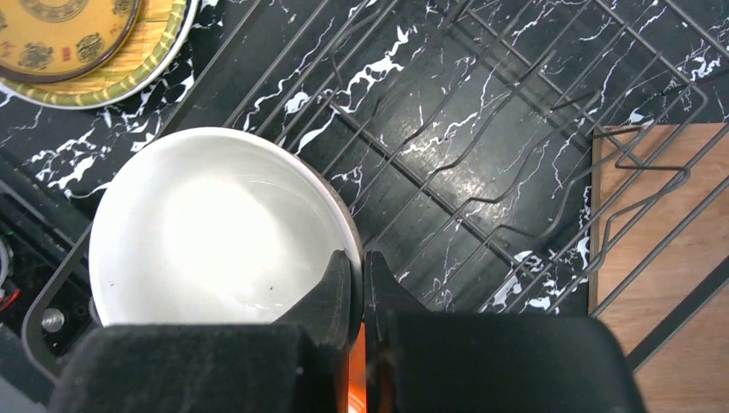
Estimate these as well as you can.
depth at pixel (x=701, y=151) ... 27 cm
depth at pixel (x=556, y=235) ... 29 cm
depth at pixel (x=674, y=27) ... 27 cm
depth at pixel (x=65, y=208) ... 31 cm
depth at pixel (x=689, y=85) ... 26 cm
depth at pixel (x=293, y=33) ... 29 cm
